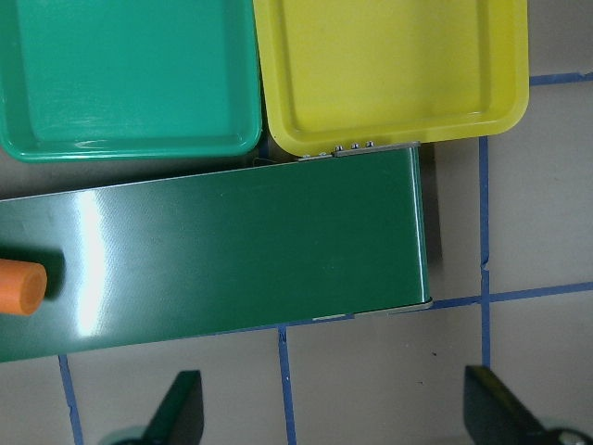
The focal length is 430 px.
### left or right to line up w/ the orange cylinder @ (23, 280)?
Left

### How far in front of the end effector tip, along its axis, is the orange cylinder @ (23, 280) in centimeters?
20.0 cm

